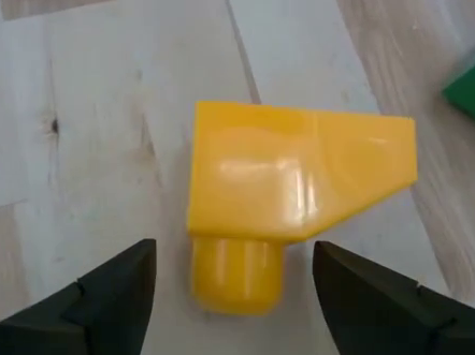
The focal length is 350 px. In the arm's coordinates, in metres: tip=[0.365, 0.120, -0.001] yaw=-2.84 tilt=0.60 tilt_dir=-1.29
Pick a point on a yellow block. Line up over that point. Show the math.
Yellow block: pixel (289, 188)
Going straight down, the gripper lands at: (236, 253)
Error right in the image: about 0.011 m
Error up in the image: about 0.015 m
Image right, in the arm's axes = (cos(yaw), sin(yaw)) = (cos(-2.84), sin(-2.84)) = (-0.955, -0.297)
Image up, in the arm's axes = (-sin(yaw), cos(yaw)) = (0.297, -0.955)
Move = error right * image right + error up * image up = 0.011 * (-0.955, -0.297) + 0.015 * (0.297, -0.955) = (-0.006, -0.018) m
Target = tip + move = (0.365, 0.120) + (-0.006, -0.018) = (0.359, 0.102) m
Distance to move = sqrt((-0.006)^2 + (-0.018)^2) = 0.019 m
Lined up before the move (within 0.02 m)? 0.019 < 0.02, so yes
